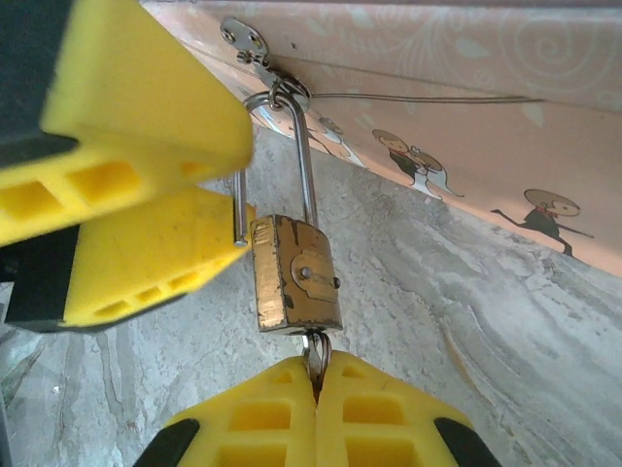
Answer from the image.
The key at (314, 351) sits 3.5 inches from the camera.
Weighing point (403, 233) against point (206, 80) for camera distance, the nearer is point (206, 80).
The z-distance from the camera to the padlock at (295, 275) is 3.4 inches.
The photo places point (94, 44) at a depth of 2.3 inches.
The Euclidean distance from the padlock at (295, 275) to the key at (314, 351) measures 0.8 inches.
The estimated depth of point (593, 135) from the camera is 2.4 inches.
